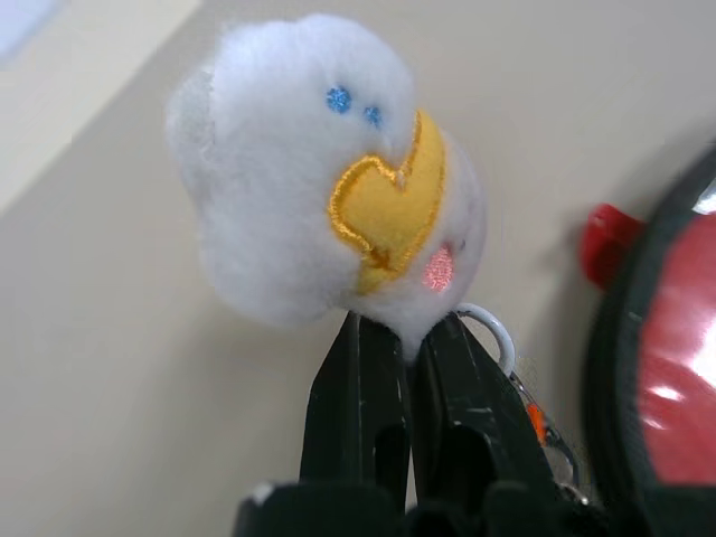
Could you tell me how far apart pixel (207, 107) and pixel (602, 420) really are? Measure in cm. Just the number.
11.8
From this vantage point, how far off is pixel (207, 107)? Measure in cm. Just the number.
7.3
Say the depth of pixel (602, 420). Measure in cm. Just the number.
11.4
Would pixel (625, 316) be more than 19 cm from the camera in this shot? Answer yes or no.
No.
